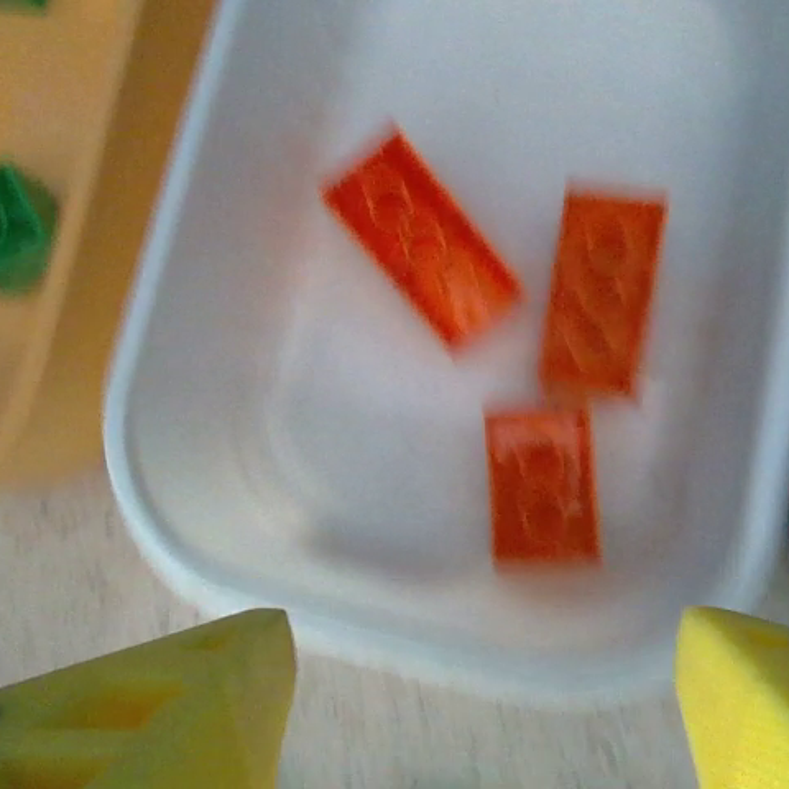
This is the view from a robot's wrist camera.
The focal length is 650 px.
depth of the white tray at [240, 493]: 20.1 cm
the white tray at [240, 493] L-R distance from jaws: left: 7.5 cm
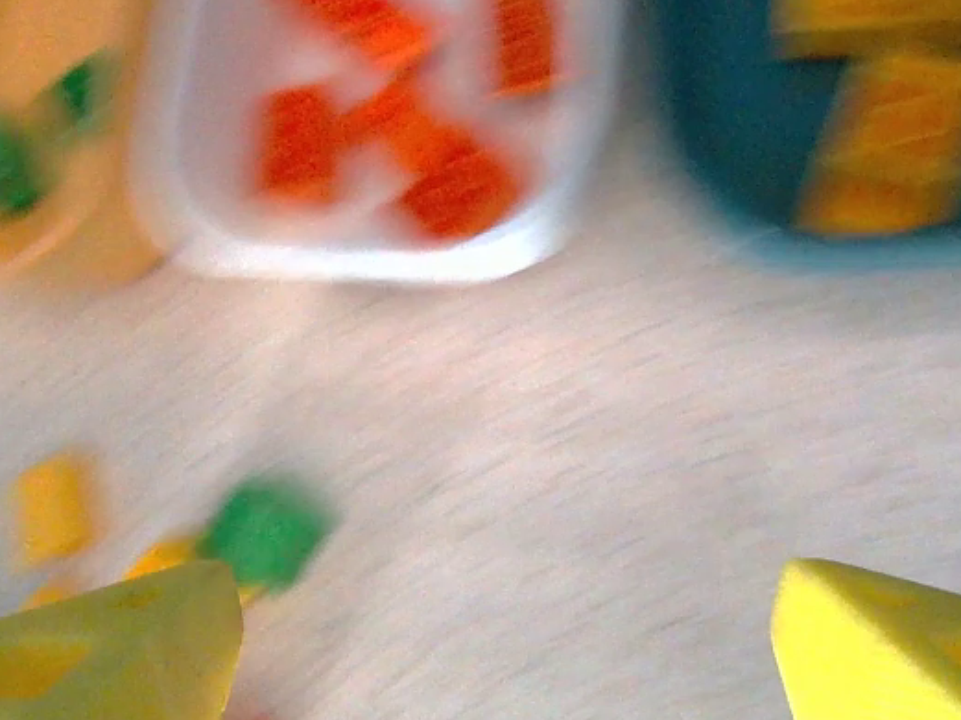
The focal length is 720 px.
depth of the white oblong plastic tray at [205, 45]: 28.3 cm
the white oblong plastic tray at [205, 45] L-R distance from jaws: left: 11.6 cm
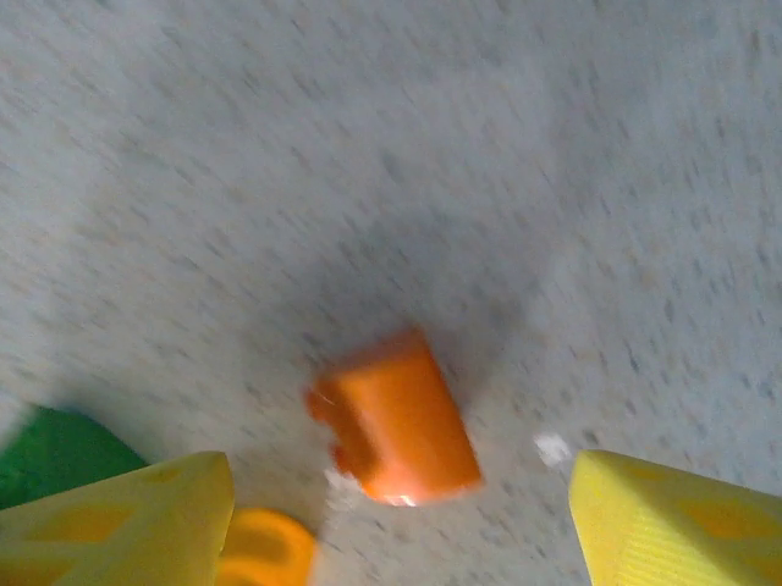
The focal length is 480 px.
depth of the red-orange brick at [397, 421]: 10.1 cm
